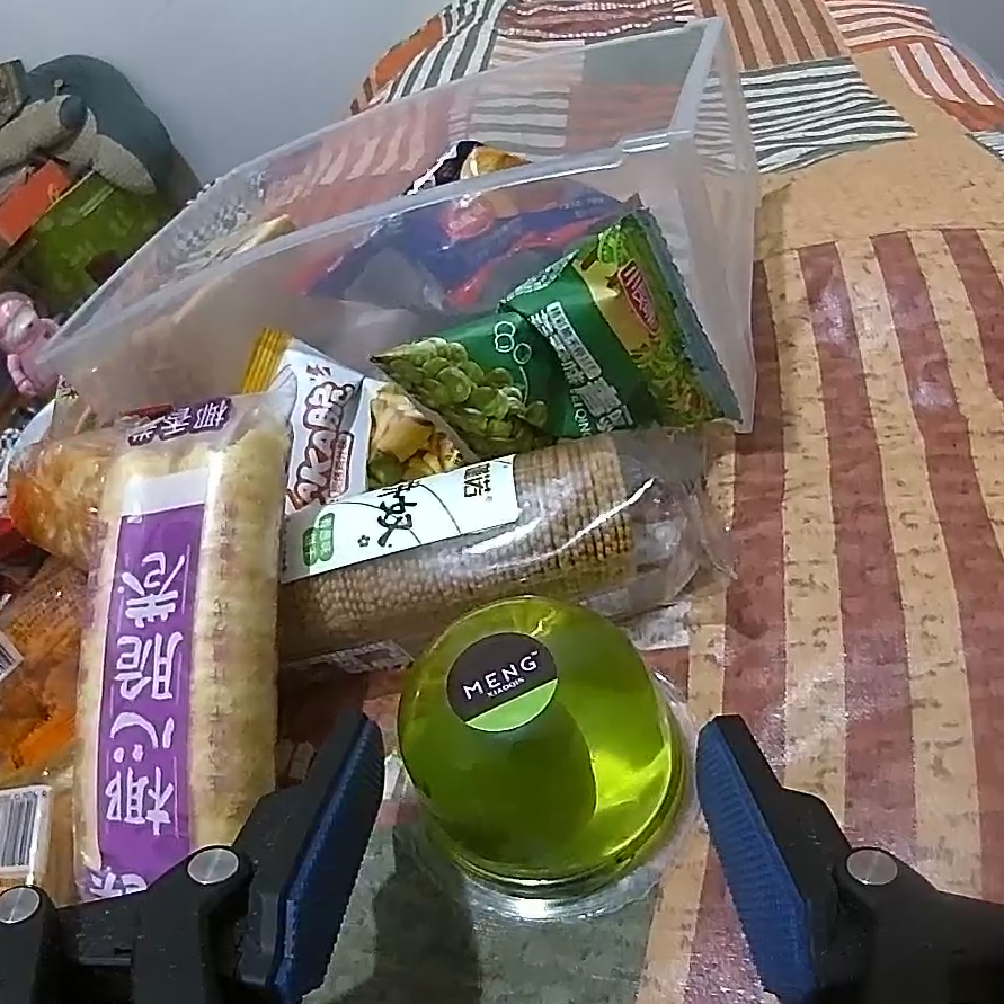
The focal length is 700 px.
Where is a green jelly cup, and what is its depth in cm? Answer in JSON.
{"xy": [542, 744], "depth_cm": 9.6}
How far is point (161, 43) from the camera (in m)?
1.156
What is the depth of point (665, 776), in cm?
10.7
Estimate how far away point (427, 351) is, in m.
0.144
